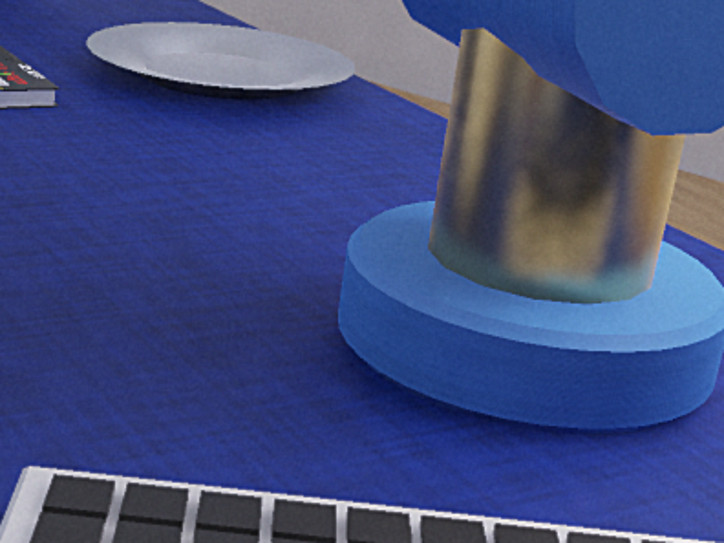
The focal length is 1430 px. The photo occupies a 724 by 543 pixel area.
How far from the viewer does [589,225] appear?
46.3 cm

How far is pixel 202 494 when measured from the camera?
1.188ft

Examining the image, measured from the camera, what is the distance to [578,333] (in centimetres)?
44.9

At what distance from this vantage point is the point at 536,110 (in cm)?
45.2

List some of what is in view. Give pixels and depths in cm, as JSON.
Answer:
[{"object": "plate", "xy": [220, 59], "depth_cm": 86.5}]

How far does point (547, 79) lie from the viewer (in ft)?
1.459

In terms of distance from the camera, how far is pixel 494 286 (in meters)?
0.475

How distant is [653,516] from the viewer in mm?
419

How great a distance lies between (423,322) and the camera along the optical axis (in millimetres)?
460
